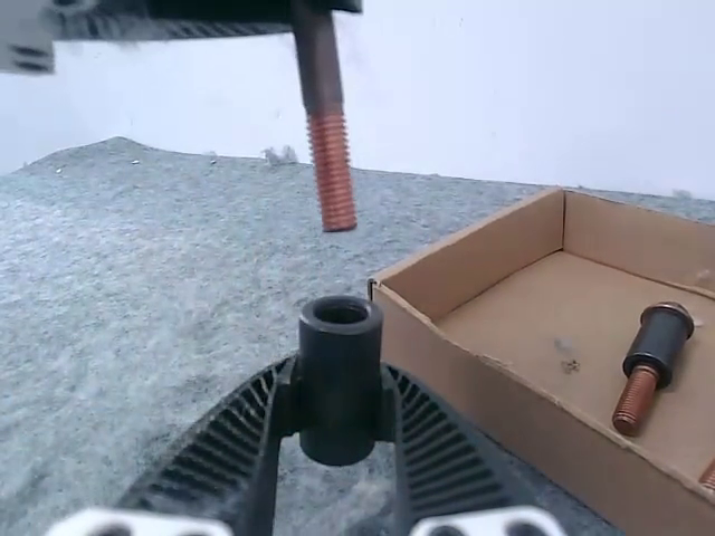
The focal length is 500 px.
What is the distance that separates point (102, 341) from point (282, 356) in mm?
104

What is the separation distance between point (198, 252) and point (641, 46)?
1.117 ft

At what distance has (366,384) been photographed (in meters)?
0.117

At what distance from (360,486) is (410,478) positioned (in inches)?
4.04

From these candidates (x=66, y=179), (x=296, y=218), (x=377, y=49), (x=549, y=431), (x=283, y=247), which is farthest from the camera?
(x=66, y=179)

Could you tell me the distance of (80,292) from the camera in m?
0.323

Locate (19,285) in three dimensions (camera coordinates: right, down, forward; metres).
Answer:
(-0.235, 0.011, 0.338)

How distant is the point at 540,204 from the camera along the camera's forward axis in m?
0.283

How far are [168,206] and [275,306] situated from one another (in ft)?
0.724

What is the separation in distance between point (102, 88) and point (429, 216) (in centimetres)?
49.6

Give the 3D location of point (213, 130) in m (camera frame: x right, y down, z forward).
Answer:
(-0.177, -0.159, 0.576)

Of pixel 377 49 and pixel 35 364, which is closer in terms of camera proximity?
pixel 35 364

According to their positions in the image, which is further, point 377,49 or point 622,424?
point 377,49

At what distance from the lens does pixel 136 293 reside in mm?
315

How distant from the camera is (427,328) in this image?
0.188 metres

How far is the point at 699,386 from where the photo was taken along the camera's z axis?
20.3 centimetres

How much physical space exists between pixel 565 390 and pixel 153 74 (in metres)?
0.569

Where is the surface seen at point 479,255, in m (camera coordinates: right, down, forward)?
(0.057, -0.007, 0.260)

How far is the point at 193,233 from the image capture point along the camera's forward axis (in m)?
0.391

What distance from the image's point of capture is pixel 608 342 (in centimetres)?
23.2

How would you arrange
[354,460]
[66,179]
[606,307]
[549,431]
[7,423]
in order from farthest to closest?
[66,179] → [606,307] → [7,423] → [549,431] → [354,460]

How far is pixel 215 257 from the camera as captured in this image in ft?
1.151

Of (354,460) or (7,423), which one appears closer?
(354,460)
